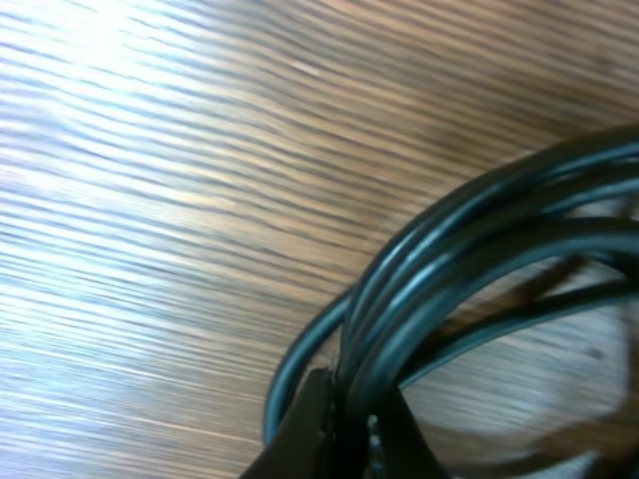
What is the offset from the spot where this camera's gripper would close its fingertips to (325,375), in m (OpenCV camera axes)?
(-0.005, -0.005, -0.004)

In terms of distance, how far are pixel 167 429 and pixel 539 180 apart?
0.365 feet

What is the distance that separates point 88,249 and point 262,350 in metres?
0.047

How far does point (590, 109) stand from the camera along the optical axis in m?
0.086

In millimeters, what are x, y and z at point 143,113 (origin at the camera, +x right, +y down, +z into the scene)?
(-36, -26, 92)

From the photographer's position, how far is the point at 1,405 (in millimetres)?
118

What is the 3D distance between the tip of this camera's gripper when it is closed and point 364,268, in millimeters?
28

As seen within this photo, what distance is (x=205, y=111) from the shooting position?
3.60 inches

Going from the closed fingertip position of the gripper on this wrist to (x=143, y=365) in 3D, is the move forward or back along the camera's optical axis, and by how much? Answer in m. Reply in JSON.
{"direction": "forward", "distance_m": 0.018}

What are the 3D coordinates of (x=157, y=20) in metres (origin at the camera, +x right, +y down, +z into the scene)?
(-0.031, -0.043, 0.086)

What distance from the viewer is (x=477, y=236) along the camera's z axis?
0.265 feet

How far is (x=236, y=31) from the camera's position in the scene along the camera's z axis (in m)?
0.086

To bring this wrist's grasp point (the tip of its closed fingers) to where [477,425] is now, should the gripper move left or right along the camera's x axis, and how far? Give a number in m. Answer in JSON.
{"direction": "right", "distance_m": 0.036}

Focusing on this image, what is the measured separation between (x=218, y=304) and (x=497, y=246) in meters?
0.065

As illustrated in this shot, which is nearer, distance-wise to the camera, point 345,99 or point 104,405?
point 345,99

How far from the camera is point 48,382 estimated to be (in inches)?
4.54

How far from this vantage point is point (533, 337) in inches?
4.09

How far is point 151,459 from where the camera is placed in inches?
4.82

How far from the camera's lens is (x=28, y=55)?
3.54 inches

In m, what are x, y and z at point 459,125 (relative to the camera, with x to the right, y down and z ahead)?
(0.030, -0.024, 0.089)

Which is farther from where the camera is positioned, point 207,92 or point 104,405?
point 104,405

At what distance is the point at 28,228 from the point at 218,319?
47 millimetres

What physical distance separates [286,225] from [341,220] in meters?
0.012

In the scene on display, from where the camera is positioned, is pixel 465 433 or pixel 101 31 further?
pixel 465 433

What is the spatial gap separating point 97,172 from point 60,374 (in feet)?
0.181
